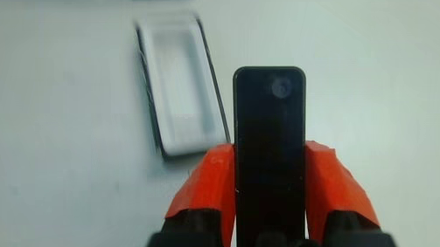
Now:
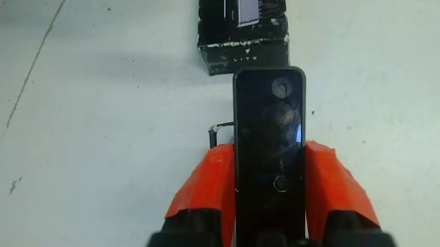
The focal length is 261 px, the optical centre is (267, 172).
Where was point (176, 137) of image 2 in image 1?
[110, 45]
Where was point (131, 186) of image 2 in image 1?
[73, 81]
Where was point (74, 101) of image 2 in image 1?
[13, 19]
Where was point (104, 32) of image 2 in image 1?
out of view
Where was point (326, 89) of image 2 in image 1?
[227, 15]
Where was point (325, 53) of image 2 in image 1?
out of view
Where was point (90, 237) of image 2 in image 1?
[39, 119]
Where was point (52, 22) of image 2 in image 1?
out of view
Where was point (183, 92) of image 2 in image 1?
[113, 13]
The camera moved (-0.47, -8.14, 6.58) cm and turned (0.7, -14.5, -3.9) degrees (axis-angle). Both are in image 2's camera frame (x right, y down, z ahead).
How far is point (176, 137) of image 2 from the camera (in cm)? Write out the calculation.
In image 1: (110, 45)
Lens distortion: small
Corrected for the turn = (110, 45) rotated by (-0.7, 14.5, 3.9) degrees = (198, 55)
Parallax in y = 55 − 137 = -82 px
Pixels from centre = 55 − 172 = -117 px
Depth = (focal length × move down − pixels from centre × move ahead) ÷ parallax = (261 × (-8.14) − (-117) × 6.58) ÷ (-82) = (-2124.54 − (-769.86)) ÷ (-82) = -1354.68 ÷ (-82) = 16.5 cm
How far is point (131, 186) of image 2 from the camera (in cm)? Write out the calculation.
In image 1: (73, 81)
Lens distortion: small
Corrected for the turn = (73, 81) rotated by (-0.7, 14.5, 3.9) degrees = (167, 87)
Parallax in y = 87 − 186 = -99 px
Pixels from centre = 87 − 172 = -85 px
Depth = (focal length × move down − pixels from centre × move ahead) ÷ parallax = (261 × (-8.14) − (-85) × 6.58) ÷ (-99) = (-2124.54 − (-559.3)) ÷ (-99) = -1565.24 ÷ (-99) = 15.8 cm
